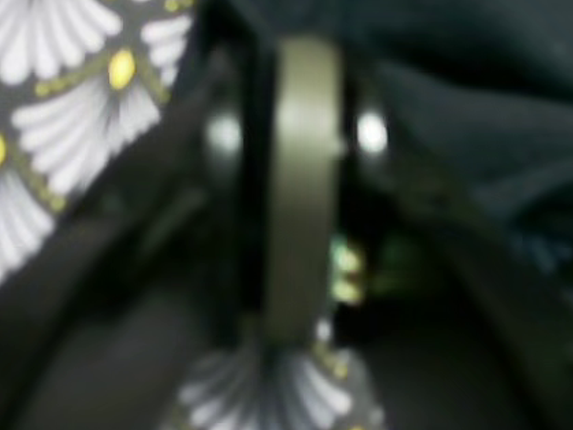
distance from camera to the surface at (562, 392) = 6 centimeters.
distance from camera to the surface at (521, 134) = 13 centimeters.
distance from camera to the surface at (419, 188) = 9 centimeters.
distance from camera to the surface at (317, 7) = 13 centimeters.
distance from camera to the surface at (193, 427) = 14 centimeters.
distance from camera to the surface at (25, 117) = 14 centimeters.
